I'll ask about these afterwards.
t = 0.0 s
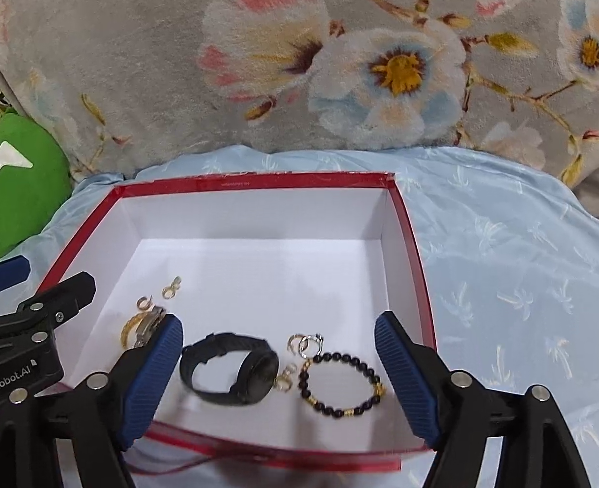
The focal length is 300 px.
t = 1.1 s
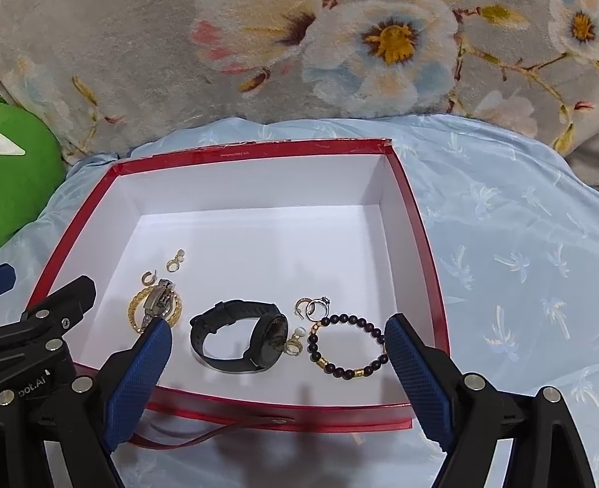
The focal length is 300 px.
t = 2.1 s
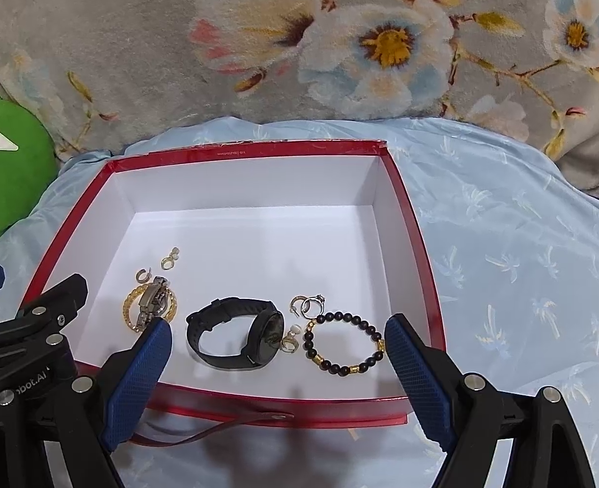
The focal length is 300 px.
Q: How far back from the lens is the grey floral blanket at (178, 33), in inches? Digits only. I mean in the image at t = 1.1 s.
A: 12.0
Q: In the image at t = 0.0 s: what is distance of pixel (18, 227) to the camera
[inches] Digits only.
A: 16.2
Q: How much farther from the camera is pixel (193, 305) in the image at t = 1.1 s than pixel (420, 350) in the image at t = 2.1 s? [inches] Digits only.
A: 7.7
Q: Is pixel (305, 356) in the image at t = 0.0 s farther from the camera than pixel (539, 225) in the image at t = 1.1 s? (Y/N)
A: N
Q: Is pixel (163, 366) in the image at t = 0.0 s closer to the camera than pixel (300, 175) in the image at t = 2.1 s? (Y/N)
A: Y
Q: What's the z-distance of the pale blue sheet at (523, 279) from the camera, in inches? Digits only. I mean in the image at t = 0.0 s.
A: 11.2
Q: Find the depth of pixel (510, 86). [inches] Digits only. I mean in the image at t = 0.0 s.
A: 11.7
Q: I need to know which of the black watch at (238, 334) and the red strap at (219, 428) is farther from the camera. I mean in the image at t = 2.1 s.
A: black watch
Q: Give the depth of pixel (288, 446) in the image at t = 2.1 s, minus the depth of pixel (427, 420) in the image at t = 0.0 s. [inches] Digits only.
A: 5.2
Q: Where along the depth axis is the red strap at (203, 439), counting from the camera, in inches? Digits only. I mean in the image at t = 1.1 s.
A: 7.4
